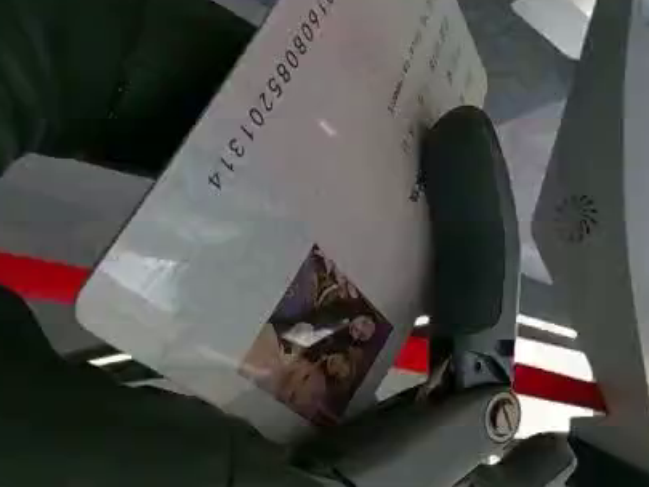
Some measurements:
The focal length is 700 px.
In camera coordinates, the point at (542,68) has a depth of 164 cm.
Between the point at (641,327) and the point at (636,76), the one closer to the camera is the point at (641,327).
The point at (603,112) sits 124 cm from the camera.
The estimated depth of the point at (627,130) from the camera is 121 cm.
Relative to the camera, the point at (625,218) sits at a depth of 114 cm.
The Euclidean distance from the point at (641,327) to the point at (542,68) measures 79 cm.
